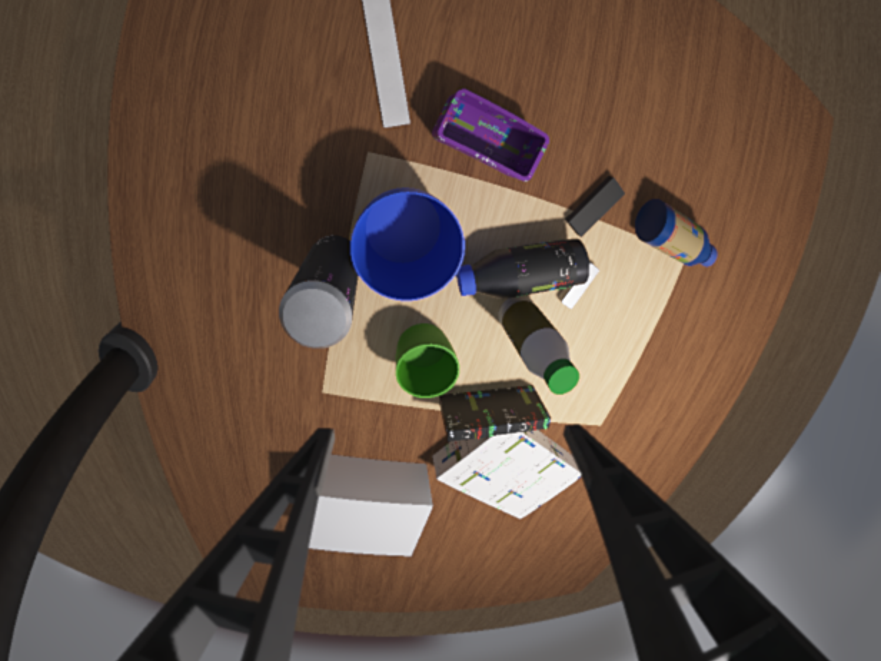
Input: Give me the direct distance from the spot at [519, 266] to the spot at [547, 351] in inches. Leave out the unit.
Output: 3.3
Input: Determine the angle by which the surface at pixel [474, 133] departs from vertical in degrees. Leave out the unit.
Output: 90
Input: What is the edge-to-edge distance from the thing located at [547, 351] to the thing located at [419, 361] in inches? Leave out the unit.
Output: 2.3
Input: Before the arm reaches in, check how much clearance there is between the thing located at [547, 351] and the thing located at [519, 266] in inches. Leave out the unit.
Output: 0.5
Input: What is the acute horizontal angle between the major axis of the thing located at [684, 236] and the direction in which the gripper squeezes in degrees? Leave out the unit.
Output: 18
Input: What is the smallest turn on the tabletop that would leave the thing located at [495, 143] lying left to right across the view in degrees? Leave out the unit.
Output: 26
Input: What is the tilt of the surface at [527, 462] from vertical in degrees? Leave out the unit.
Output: 90
